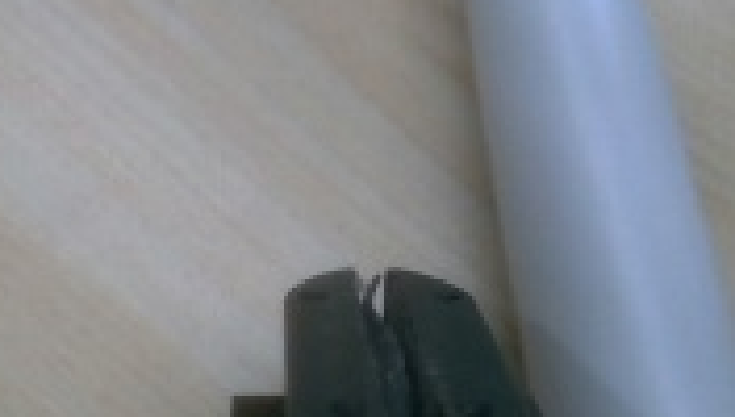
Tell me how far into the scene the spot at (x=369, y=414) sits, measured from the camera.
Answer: It's roughly 7.5 cm from the lens.
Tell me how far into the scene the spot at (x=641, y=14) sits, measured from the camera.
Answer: It's roughly 13.7 cm from the lens.
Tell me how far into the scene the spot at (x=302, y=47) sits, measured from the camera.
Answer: It's roughly 14.7 cm from the lens.
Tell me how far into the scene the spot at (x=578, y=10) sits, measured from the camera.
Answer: It's roughly 13.2 cm from the lens.
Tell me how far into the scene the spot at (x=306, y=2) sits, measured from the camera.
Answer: It's roughly 15.0 cm from the lens.
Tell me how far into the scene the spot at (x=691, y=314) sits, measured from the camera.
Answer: It's roughly 10.5 cm from the lens.
